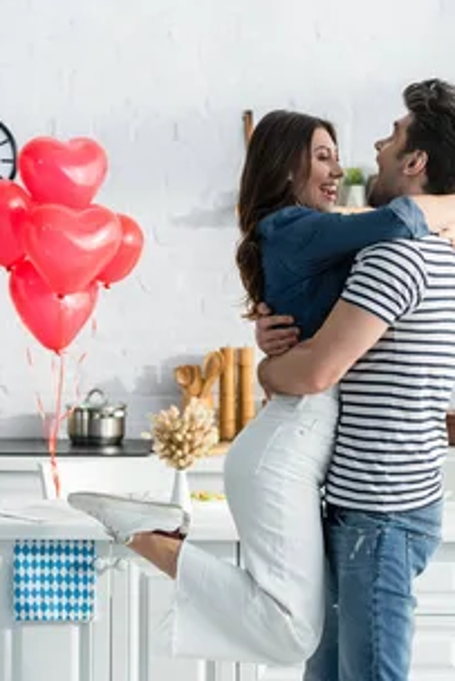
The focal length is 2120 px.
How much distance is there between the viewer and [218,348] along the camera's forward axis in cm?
648

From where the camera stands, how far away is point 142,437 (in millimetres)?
6414

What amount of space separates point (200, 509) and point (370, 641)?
99cm

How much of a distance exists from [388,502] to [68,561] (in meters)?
0.90

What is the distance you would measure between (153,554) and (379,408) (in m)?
0.55

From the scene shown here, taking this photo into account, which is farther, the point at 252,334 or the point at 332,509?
the point at 252,334

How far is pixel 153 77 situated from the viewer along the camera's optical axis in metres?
6.41

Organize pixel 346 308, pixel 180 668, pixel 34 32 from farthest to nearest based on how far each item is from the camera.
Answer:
pixel 34 32, pixel 180 668, pixel 346 308

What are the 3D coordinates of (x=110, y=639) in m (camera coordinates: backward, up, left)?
(-4.51, -0.64, 0.25)

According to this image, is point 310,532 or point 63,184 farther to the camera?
point 63,184

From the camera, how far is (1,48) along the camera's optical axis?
6.39 m

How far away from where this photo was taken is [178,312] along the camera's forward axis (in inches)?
255

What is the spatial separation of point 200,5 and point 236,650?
2.89m

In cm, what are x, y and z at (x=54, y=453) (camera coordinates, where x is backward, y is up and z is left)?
(-573, -31, 47)

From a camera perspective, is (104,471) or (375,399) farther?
(104,471)

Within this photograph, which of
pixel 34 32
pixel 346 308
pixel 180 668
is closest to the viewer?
pixel 346 308

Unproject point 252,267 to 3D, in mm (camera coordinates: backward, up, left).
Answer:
(-4001, 137, -47)

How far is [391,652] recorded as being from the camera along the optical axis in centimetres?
385

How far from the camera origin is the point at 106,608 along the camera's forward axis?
4513 millimetres

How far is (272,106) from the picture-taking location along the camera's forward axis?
643 cm

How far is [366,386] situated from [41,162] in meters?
1.40

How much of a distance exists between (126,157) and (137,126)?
0.33 ft

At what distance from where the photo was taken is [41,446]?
245 inches
